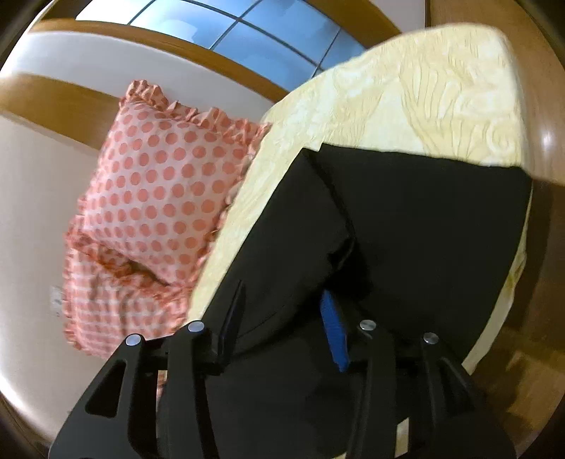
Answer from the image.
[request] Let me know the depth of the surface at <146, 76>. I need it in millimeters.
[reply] 419 mm.
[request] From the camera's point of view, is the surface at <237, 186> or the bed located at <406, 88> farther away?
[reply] It would be the surface at <237, 186>.
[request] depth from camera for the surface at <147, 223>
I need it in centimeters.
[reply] Maybe 39.0 cm.
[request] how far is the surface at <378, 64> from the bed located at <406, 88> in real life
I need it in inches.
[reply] Looks like 2.9 in.
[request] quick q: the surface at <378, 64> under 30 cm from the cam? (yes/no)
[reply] Yes.
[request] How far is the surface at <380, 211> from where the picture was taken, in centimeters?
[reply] 11.6 cm, roughly.
